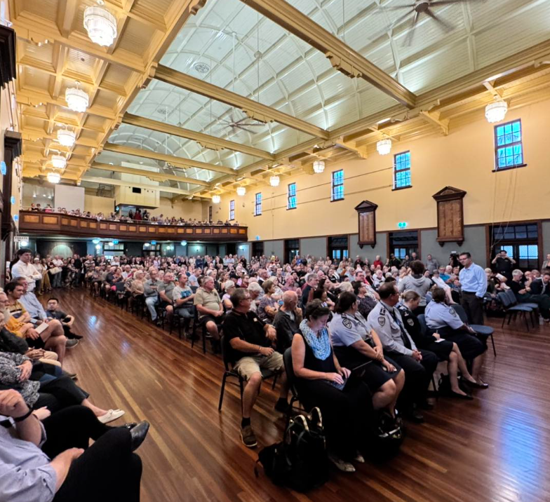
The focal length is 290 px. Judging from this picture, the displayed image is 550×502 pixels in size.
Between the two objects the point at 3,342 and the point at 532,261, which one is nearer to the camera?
the point at 3,342

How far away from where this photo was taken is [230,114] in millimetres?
13430

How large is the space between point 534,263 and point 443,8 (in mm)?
7370

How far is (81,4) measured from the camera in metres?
5.63

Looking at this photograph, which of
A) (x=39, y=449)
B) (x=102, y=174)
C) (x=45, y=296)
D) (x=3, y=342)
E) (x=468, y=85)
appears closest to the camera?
(x=39, y=449)

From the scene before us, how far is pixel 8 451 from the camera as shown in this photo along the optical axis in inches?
42.1

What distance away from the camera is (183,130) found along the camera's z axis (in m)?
11.0

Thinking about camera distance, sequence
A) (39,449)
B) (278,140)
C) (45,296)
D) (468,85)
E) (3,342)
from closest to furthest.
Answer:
(39,449)
(3,342)
(468,85)
(45,296)
(278,140)

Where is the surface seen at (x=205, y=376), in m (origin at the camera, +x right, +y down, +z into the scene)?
(-0.83, 1.51, 3.50)

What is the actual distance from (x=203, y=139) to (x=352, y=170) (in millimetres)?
6608

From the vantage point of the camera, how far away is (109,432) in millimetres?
1149

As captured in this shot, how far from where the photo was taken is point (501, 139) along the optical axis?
9.02 meters

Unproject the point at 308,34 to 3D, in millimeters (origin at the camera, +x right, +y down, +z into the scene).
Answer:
(701, -4556, 6094)

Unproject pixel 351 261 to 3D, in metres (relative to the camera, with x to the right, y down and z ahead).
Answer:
(3.37, 0.48, 12.72)

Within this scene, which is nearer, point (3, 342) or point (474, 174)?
point (3, 342)

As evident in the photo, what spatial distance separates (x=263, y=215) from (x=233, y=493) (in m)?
16.5

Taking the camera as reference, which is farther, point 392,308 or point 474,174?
point 474,174

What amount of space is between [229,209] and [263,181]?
14.5 ft

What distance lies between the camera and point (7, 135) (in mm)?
4730

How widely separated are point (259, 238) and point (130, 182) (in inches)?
417

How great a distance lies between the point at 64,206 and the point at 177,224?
719cm

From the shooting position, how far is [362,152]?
40.7 ft

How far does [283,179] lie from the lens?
16438 millimetres
